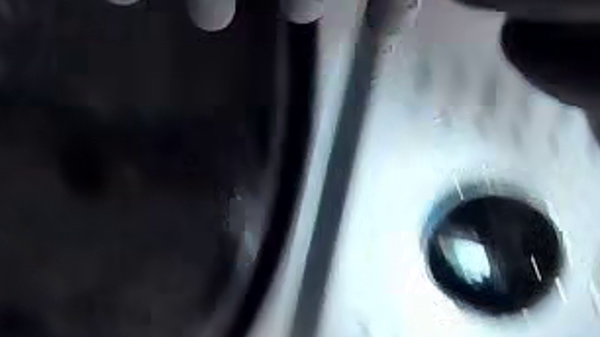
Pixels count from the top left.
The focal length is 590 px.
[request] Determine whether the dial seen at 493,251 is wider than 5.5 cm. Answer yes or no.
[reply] no
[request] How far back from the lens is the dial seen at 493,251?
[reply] Looking through the camera, the dial seen at 493,251 is about 19.5 cm away.
